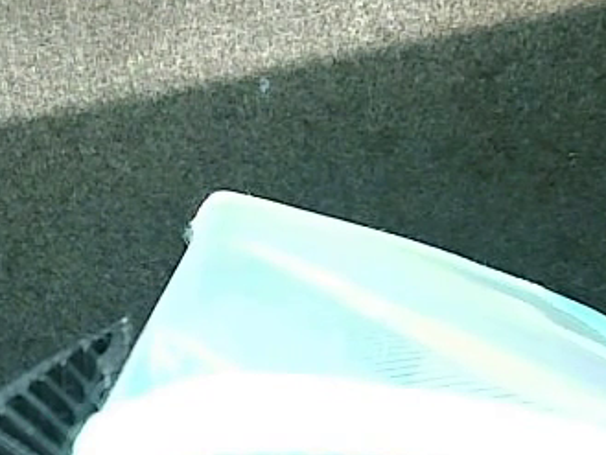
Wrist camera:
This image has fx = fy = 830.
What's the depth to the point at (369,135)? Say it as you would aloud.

two hundred sixty-six millimetres

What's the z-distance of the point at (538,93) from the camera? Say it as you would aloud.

two hundred sixty-three millimetres

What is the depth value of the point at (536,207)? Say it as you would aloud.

two hundred sixty-five millimetres

